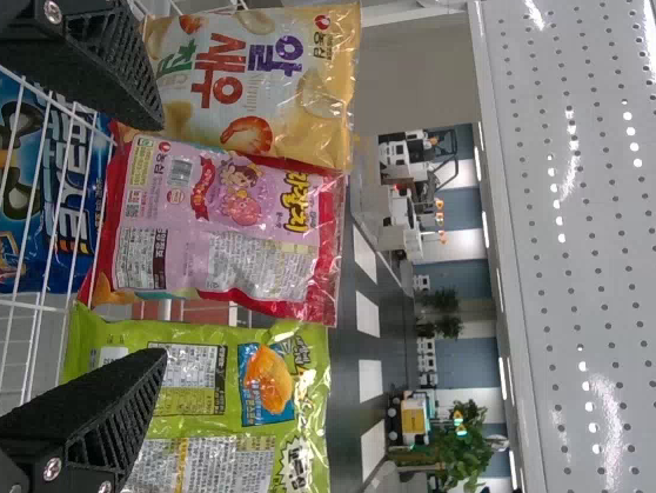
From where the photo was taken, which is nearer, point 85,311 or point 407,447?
point 85,311

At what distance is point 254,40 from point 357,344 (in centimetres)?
540.4

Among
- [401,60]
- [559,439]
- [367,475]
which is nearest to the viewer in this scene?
[559,439]

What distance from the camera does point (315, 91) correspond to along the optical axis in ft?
1.516

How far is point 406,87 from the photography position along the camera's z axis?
6.970 feet

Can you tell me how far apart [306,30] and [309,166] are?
144 mm

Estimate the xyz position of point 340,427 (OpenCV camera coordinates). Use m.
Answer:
(0.127, 1.818, 4.665)

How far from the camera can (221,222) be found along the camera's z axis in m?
0.426

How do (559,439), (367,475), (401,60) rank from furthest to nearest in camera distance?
(367,475) > (401,60) > (559,439)

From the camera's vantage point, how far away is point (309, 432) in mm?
430

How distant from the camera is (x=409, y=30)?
1865 millimetres

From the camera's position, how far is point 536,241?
1.355 feet

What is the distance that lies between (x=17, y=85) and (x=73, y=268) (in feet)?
0.602

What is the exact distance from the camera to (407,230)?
7.608 metres

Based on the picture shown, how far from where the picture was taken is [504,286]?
410 mm

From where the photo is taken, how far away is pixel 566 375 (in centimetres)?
37.9

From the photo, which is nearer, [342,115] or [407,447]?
[342,115]

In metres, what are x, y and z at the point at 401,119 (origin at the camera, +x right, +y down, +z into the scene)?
(0.372, -0.644, 2.319)

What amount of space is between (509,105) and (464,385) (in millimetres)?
8319

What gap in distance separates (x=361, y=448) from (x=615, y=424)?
547.0cm

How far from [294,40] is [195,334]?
0.305 meters

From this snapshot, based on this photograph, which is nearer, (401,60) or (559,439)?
(559,439)

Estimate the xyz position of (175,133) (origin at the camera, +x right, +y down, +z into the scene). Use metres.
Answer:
(-0.147, -0.110, 0.452)
